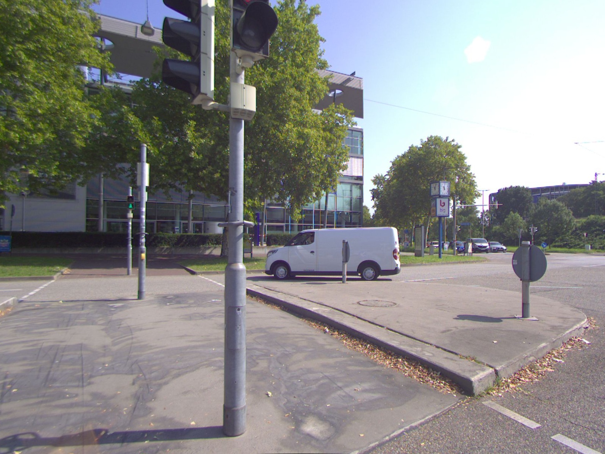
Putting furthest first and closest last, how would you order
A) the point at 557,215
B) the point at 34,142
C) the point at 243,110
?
the point at 557,215 → the point at 34,142 → the point at 243,110

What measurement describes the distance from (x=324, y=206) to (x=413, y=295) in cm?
3637

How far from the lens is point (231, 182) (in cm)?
276

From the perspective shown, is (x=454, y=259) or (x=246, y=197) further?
(x=454, y=259)

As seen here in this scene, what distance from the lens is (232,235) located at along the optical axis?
2.79m

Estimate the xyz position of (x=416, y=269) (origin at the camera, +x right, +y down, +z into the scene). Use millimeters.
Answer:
(5187, 1852, 16872)

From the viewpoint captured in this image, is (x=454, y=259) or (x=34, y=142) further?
(x=454, y=259)

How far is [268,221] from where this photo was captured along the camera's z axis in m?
47.5

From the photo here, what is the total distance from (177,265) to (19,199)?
85.6ft

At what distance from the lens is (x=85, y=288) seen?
10570mm

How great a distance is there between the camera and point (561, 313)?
6.26 m

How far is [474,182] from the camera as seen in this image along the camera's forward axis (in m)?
51.6

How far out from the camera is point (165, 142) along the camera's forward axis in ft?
59.6

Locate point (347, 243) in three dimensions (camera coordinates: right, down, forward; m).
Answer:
(1.62, 0.57, 13.30)

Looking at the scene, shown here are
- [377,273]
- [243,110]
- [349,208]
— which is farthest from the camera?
[349,208]

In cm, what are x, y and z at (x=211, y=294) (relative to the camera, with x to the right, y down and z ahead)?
(-222, 157, 910)

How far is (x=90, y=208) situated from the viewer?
44.4 metres

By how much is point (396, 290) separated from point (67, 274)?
12688 mm

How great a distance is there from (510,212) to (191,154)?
7941cm

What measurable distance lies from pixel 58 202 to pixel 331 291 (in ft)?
120

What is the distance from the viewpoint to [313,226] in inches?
543

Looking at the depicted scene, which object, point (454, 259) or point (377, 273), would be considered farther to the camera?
point (454, 259)

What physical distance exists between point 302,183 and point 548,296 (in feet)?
47.8
